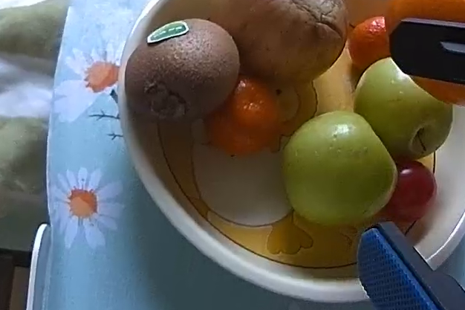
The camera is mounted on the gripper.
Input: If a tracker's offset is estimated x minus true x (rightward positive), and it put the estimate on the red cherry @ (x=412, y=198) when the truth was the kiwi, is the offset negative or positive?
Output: Positive.
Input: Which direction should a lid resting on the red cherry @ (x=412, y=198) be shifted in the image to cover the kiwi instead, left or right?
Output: Left.
